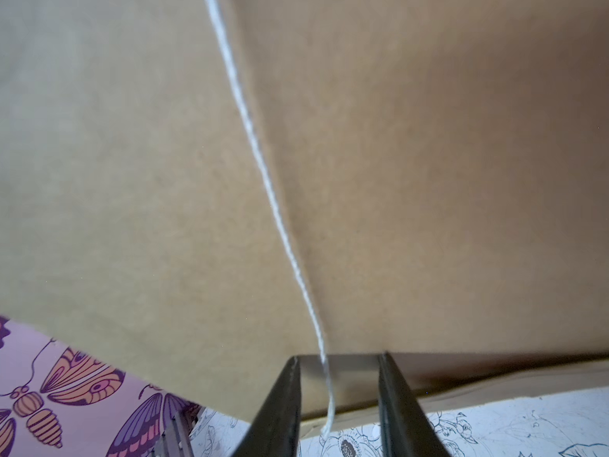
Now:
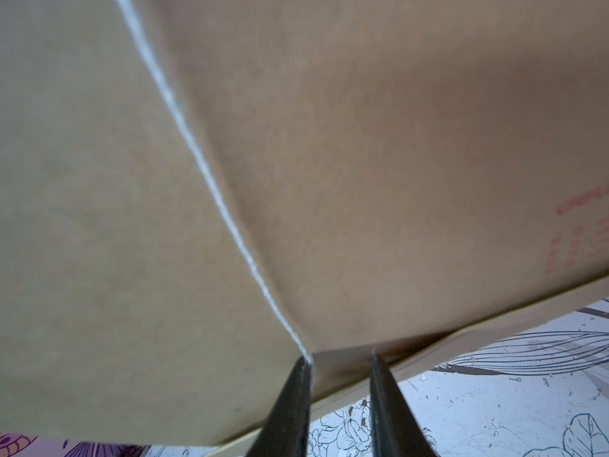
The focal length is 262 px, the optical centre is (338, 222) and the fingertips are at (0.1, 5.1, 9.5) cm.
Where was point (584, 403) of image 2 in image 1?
out of view
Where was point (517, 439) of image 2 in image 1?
[559, 432]
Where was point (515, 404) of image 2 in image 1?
[558, 398]
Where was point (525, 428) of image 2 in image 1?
[569, 422]
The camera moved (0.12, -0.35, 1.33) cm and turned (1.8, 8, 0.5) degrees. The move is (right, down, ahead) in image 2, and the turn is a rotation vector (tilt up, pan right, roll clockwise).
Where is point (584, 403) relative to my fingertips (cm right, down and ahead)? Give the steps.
In image 1: out of view, so can't triangulate
Depth by eye ≈ 21.6 cm
Right of the camera ≈ 20.3 cm
Down from the camera ≈ 13.9 cm
Offset = (right, down, depth) − fingertips = (20.3, 13.9, 21.6) − (0.1, 5.1, 9.5) = (20.2, 8.8, 12.1) cm
If I closed now, would that point be between the fingertips? no
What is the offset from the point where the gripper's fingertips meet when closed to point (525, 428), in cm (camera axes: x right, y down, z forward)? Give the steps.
In image 1: (569, 422)
Lens distortion: small
Corrected for the turn = (569, 422) rotated by (-1.8, -8, -0.5) degrees = (517, 412)
Shift in y = 412 − 428 = -16 px
Pixels from centre = 412 − 222 = 190 px
Depth = (focal length × move down − pixels from centre × move ahead) / shift = (262 × (-0.35) − 190 × 1.33) / (-16) = (-91.7 − 252.7) / (-16) = -344.4 / (-16) = 21.5 cm
Right of the camera ≈ 15.4 cm
Down from the camera ≈ 15.8 cm
Offset = (right, down, depth) − fingertips = (15.4, 15.8, 21.5) − (0.1, 5.1, 9.5) = (15.3, 10.7, 12.0) cm
If I closed now, would that point be between the fingertips? no
